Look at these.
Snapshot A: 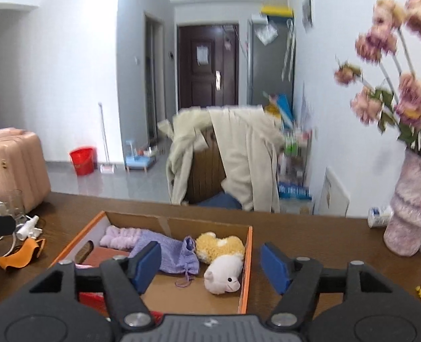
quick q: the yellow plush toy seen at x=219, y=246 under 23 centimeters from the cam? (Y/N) N
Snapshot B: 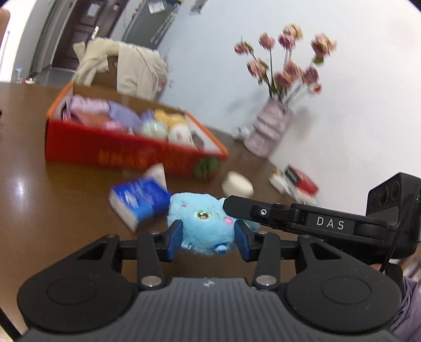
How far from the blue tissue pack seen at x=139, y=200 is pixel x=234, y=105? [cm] 97.1 centimeters
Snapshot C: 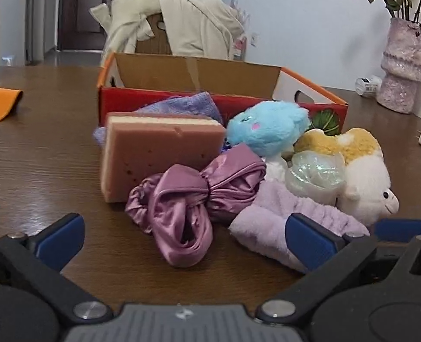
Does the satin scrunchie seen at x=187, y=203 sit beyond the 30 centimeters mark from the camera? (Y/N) N
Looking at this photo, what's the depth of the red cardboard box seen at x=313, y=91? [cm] 49.4 centimeters
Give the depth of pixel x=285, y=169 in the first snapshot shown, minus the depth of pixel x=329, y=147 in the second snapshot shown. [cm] 137.3 centimeters
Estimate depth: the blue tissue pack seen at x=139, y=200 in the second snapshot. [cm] 22.6 centimeters
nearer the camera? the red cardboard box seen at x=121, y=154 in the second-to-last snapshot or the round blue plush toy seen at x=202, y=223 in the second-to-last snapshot the round blue plush toy
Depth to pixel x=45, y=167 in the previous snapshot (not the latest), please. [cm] 20.4 centimeters
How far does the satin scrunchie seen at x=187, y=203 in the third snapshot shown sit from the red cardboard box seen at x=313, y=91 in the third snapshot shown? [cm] 35.1 centimeters
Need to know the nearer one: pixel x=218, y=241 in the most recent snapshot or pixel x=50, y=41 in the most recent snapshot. pixel x=218, y=241 in the most recent snapshot
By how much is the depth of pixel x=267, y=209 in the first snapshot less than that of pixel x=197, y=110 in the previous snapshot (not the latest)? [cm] 25.4 centimeters
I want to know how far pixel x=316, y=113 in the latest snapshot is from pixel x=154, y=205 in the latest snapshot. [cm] 27.8 centimeters
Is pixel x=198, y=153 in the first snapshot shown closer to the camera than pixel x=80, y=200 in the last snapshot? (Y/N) N
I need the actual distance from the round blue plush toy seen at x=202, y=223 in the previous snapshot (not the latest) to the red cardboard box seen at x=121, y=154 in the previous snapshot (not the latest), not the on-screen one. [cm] 19.5 centimeters
